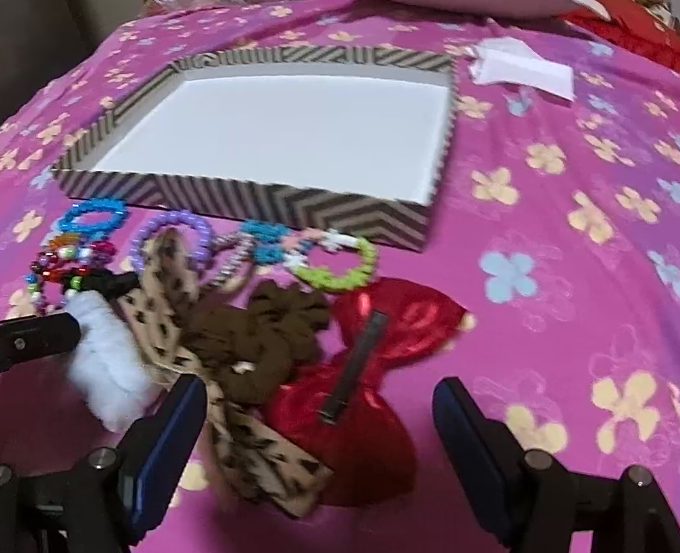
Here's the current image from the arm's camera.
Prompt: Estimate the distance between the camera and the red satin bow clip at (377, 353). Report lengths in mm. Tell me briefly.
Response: Close to 169 mm.

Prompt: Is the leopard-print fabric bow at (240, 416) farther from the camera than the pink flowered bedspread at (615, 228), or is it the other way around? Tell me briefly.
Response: The pink flowered bedspread is further.

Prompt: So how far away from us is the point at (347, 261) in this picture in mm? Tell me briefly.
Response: Depth: 220 mm.

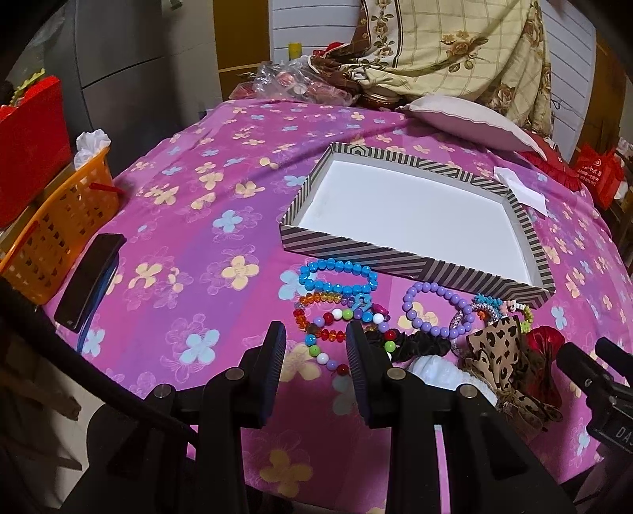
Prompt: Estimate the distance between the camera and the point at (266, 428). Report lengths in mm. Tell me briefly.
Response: Close to 152 mm.

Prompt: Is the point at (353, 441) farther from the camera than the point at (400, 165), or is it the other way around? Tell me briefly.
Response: The point at (400, 165) is further.

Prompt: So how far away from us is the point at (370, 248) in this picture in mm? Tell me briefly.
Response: Depth: 222 mm.

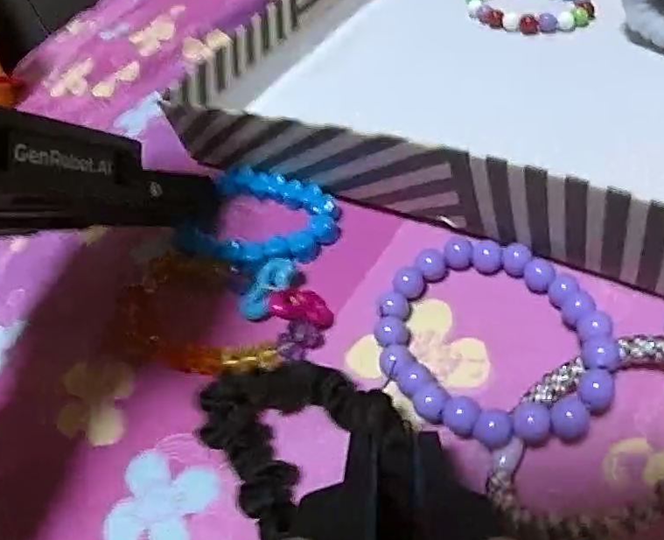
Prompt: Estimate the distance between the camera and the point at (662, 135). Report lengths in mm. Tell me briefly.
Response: Close to 169 mm.

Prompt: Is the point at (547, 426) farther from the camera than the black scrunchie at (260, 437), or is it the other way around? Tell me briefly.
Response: The black scrunchie at (260, 437) is further.

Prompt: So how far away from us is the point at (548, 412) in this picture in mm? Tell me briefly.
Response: Depth: 116 mm.

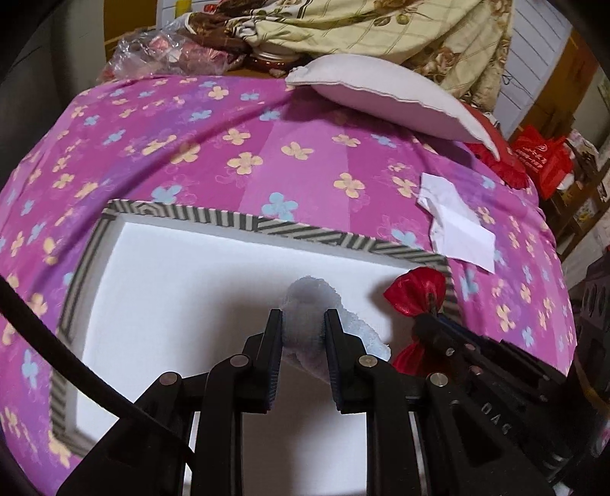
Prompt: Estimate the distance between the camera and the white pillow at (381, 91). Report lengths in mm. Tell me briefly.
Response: Close to 266 mm.

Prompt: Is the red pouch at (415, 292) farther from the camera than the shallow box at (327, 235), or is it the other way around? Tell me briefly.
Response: The shallow box is further.

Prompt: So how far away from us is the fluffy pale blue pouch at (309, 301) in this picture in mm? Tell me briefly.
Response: Depth: 122 mm.

